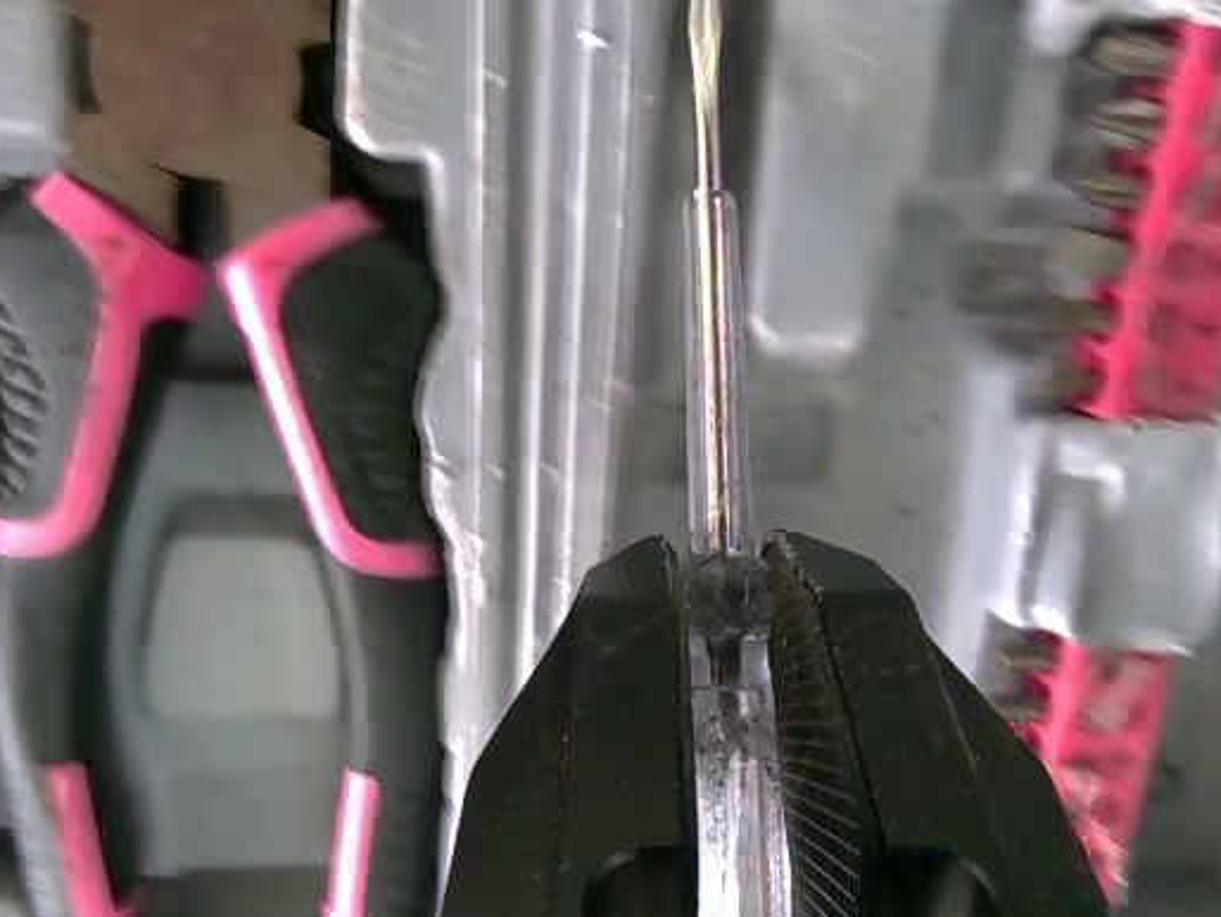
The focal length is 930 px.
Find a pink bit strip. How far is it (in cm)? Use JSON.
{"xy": [146, 279], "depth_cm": 10.0}
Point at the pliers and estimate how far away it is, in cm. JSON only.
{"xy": [89, 291], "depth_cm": 9.8}
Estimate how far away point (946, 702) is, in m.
0.068
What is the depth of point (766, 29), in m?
0.103
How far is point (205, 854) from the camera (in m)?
0.128
